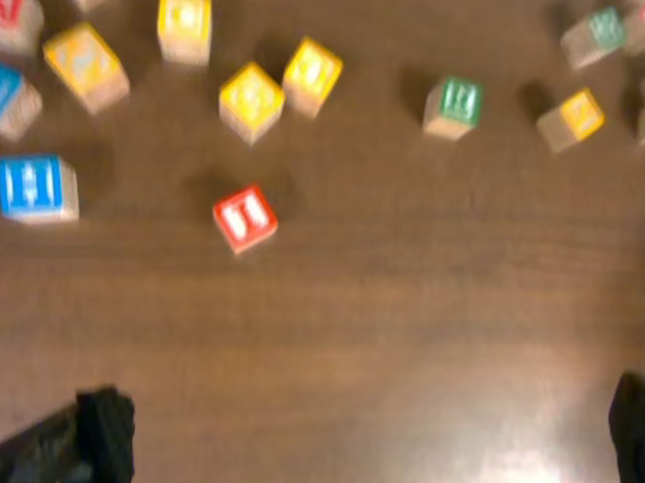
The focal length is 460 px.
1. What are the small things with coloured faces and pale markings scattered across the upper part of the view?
They look like wooden toy blocks.
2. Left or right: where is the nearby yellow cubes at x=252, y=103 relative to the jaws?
left
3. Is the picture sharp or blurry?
The picture is blurry, with soft edges throughout.
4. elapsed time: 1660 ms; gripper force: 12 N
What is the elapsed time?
1660 ms
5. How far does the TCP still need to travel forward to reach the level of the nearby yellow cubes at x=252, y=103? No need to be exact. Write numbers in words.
twenty-three centimetres
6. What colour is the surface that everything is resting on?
The surface is brown.
